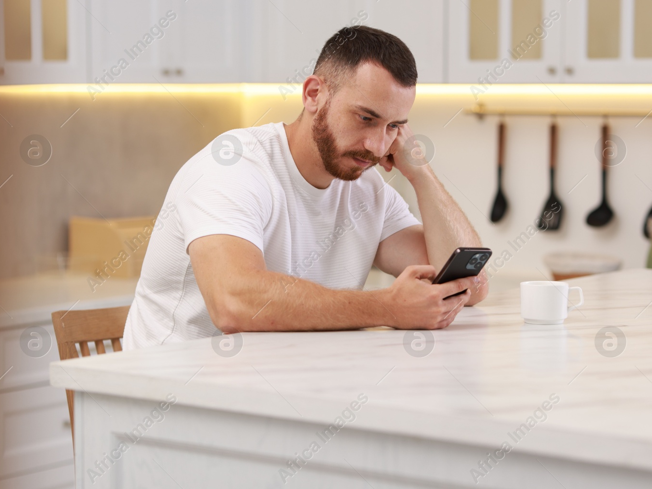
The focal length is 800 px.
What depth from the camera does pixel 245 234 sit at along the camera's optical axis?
1281mm

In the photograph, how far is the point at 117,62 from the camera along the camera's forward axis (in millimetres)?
2706

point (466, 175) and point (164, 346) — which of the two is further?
point (466, 175)

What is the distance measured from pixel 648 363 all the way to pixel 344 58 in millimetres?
784

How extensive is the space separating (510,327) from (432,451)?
517mm

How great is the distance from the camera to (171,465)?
0.94 meters

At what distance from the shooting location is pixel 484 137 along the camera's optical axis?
3.25 m

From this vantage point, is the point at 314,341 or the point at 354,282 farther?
the point at 354,282

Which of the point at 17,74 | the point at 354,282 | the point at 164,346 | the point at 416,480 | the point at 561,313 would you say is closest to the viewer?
the point at 416,480

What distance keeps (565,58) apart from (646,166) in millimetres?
523

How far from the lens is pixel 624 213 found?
3010mm

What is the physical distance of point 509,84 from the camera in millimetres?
2980

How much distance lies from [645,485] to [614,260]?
2.39m

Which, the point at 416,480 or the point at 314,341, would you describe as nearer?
the point at 416,480

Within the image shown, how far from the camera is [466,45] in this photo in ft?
9.69

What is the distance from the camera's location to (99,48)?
2632 mm

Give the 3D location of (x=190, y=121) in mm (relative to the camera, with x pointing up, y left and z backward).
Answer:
(502, 555, -3267)

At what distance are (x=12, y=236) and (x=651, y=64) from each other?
2.18 metres

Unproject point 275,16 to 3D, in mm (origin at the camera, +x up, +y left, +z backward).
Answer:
(942, 210, -3297)

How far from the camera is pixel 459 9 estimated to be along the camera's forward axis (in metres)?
2.95

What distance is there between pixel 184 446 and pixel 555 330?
620 mm

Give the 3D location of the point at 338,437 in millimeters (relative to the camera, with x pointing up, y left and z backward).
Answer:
(-204, -14, -844)

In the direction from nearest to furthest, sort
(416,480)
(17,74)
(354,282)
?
(416,480), (354,282), (17,74)
